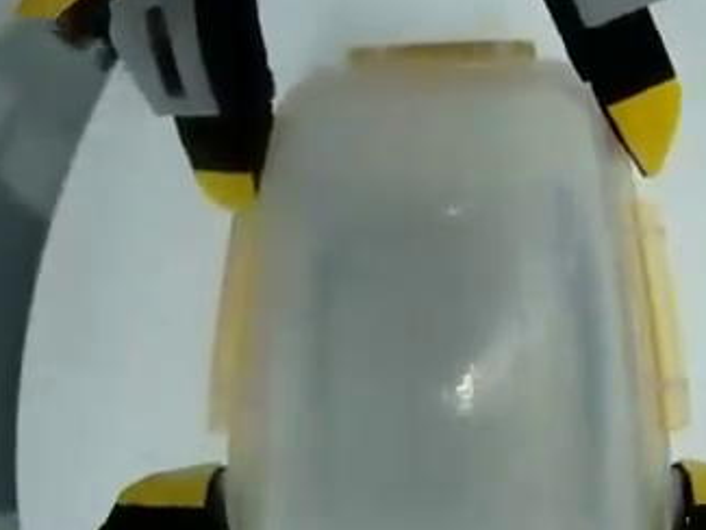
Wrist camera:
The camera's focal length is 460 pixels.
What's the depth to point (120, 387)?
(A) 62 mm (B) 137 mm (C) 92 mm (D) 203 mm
(D)
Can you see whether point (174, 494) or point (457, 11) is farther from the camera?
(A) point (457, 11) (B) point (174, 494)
(A)
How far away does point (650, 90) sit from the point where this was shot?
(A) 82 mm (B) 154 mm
(A)
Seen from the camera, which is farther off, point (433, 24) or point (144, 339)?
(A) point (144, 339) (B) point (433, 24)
(B)
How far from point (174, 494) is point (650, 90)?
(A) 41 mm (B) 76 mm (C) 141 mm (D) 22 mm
(C)
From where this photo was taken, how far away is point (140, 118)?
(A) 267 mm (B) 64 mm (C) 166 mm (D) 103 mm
(A)
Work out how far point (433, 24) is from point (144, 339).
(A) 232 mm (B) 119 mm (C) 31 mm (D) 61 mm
(A)
